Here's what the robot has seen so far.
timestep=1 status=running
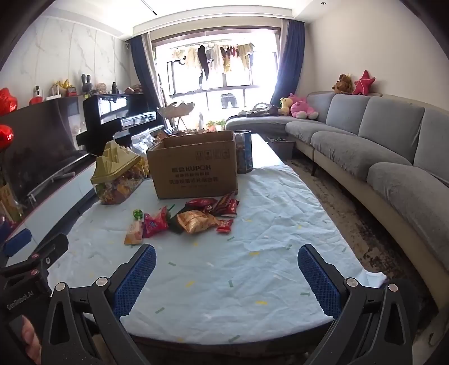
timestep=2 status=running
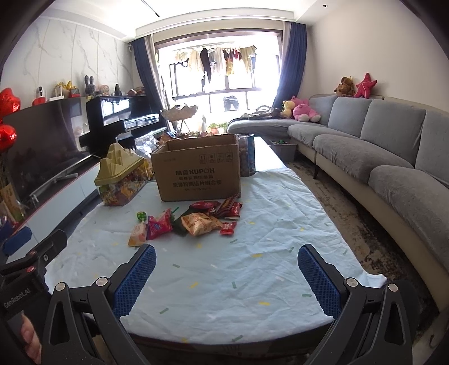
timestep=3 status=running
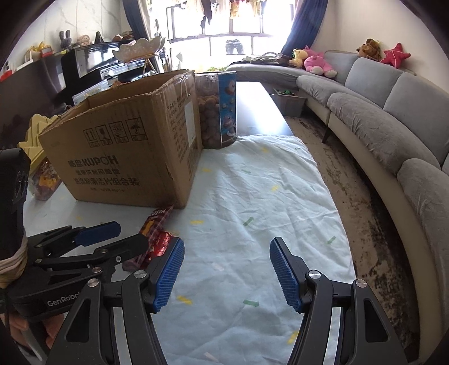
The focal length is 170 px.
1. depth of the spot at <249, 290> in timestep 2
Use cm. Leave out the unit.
22.5
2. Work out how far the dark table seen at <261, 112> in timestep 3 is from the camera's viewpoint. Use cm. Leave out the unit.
45.8
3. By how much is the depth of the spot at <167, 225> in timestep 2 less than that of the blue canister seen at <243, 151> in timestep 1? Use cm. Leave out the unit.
21.5
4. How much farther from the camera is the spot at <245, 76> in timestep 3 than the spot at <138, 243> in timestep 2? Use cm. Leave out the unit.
111.3
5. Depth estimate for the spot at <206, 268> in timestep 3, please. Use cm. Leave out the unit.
16.3
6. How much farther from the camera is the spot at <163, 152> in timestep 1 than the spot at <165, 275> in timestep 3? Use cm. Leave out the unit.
32.2
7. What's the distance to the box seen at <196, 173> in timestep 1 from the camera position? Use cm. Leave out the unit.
43.0
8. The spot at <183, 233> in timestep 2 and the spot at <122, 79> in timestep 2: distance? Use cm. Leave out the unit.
307.9
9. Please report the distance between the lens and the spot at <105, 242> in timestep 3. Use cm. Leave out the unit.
17.8
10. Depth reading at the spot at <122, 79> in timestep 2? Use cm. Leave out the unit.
202.7
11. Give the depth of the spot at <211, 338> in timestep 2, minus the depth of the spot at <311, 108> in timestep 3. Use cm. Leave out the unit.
-105.6
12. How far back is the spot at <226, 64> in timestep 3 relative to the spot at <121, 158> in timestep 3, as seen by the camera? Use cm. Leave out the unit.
293.4
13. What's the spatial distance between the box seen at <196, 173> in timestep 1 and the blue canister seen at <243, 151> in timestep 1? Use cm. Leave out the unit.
19.9
